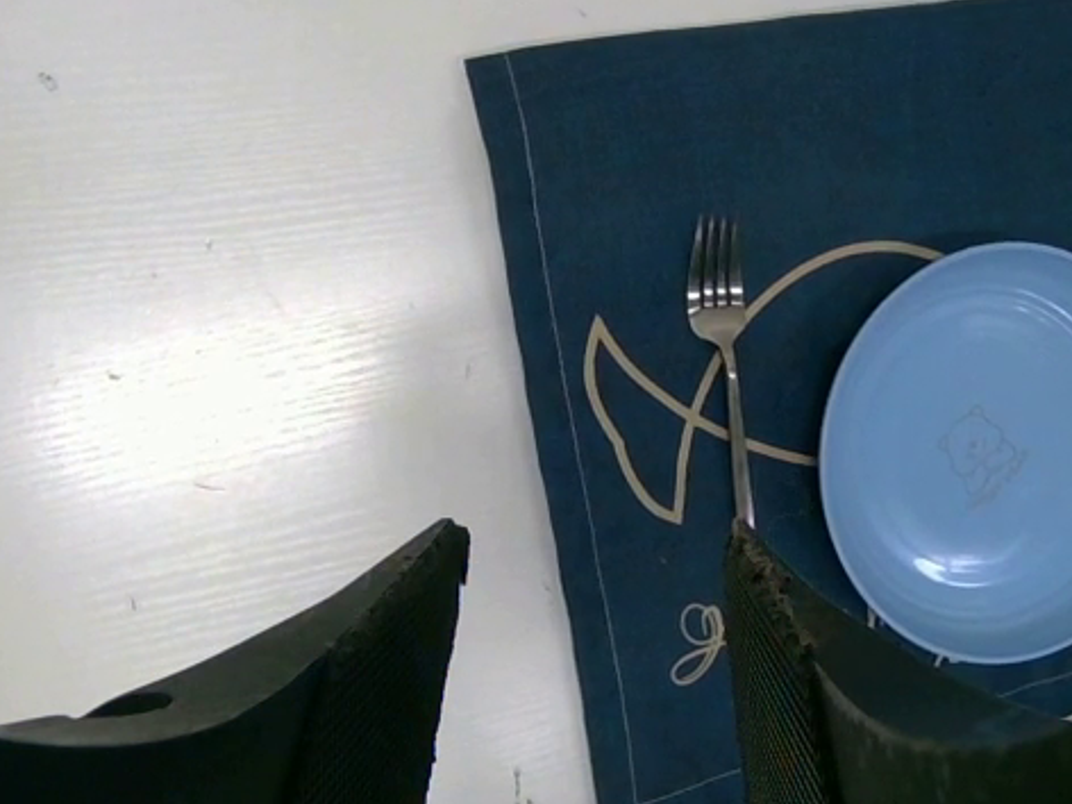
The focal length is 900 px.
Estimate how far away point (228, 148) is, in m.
0.35
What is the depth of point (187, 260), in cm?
35.4
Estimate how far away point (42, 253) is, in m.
0.34
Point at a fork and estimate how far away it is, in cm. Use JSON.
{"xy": [716, 266], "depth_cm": 40.1}
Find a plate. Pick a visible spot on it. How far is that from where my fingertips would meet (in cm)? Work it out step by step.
Where the fingertips would meet: pixel (586, 535), depth ≈ 14.9 cm
Plate: pixel (1002, 448), depth ≈ 44.2 cm
Ahead = object depth - fingertip depth = 44.2 - 14.9 = 29.3 cm
Right of the fingertips ≈ 19.5 cm
Down from the fingertips ≈ -1.0 cm
Straight-line distance = √(ahead² + right² + down²) = √(29.3² + 19.5² + (-1.0)²) = 35.2 cm
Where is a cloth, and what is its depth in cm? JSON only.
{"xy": [873, 141], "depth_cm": 41.5}
